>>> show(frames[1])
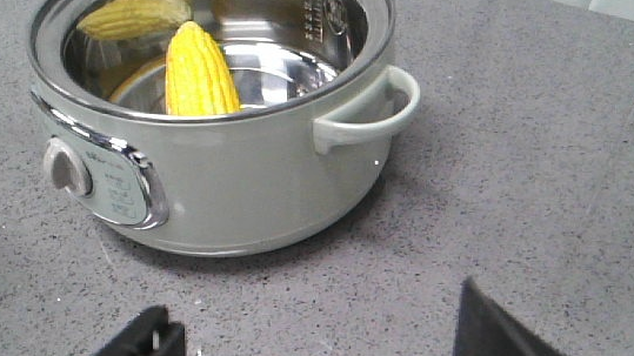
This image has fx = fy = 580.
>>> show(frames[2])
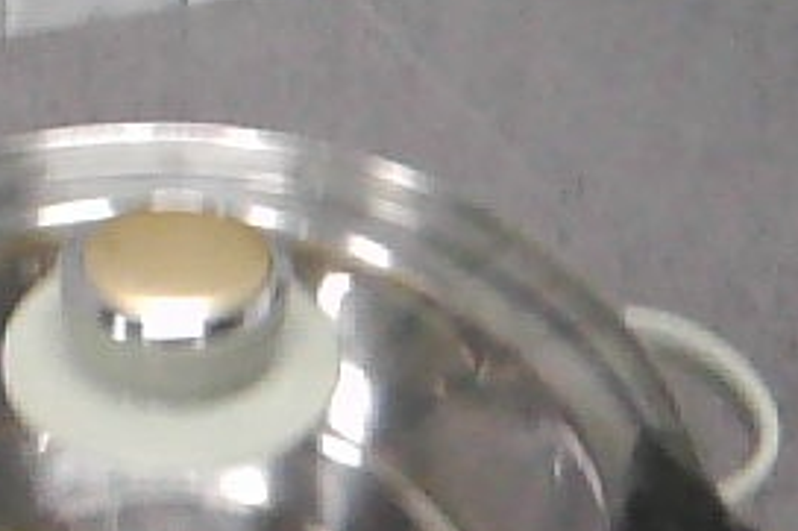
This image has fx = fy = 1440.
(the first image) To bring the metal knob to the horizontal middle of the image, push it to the right.
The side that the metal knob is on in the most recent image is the left.
